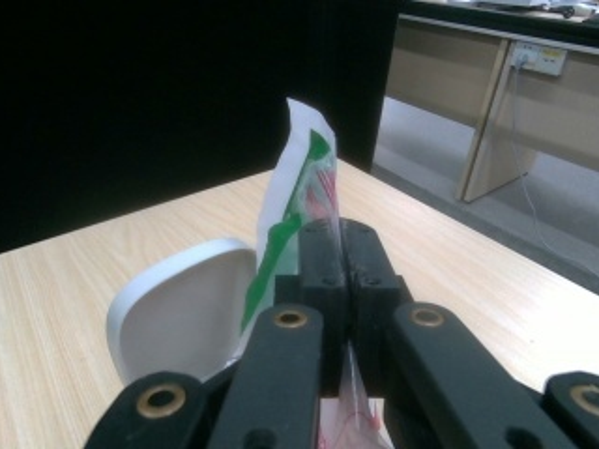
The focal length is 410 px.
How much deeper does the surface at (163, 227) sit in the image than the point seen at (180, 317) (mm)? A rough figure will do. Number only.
310
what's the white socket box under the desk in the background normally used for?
it's used to plug in electrical devices so they get power.
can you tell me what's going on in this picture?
a black gripper is holding a plastic packet with green and red markings over a light wood table, next to a white rounded container, with a desk in the background.
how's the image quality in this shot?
it's a bit soft and grainy, but the main things are still easy to make out.
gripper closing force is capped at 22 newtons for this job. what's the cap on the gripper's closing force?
it's capped at 22 newtons.
